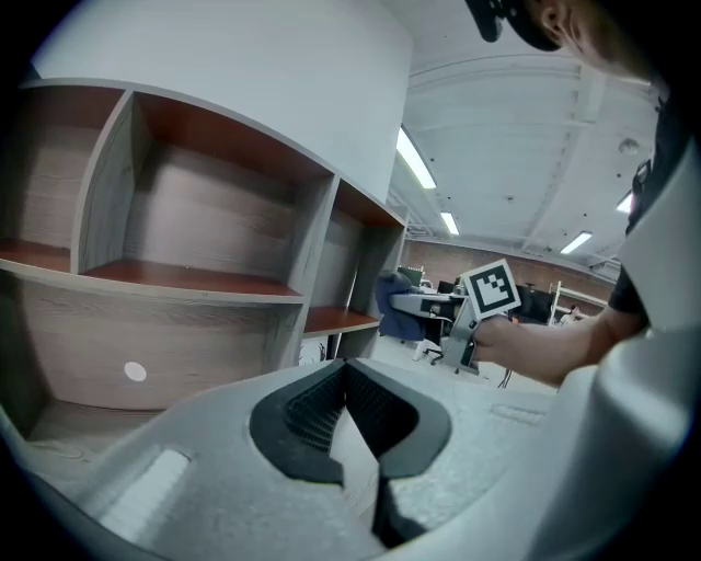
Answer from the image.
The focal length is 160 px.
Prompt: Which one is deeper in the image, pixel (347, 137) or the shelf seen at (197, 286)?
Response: pixel (347, 137)

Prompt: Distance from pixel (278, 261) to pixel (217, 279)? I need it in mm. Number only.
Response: 142

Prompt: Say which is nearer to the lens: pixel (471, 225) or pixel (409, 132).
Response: pixel (409, 132)

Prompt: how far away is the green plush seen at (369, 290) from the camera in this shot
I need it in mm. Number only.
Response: Not in frame.

